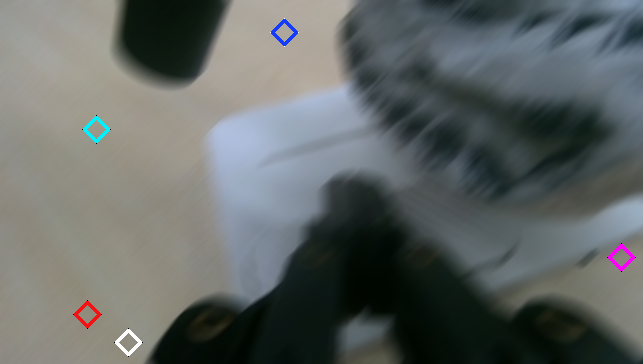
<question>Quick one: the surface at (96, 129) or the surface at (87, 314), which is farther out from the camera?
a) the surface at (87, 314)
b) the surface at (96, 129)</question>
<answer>b</answer>
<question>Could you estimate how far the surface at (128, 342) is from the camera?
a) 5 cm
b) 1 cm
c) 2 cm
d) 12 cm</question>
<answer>d</answer>
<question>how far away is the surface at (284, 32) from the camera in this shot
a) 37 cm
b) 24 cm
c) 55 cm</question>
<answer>b</answer>
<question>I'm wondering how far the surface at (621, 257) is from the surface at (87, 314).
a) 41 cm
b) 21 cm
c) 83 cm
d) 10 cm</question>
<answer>b</answer>
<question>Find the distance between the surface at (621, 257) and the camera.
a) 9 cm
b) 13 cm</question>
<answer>b</answer>
